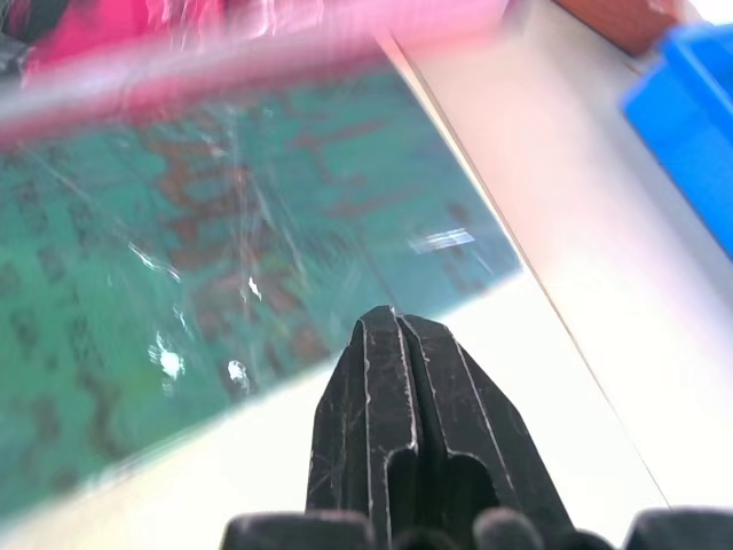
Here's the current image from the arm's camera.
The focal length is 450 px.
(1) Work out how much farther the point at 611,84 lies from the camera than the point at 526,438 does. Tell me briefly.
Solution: Estimated 11.5 inches.
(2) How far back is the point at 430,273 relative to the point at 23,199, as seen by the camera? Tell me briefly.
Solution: Approximately 1.6 inches.
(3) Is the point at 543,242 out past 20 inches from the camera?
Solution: nope
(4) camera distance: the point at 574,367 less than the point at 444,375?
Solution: nope
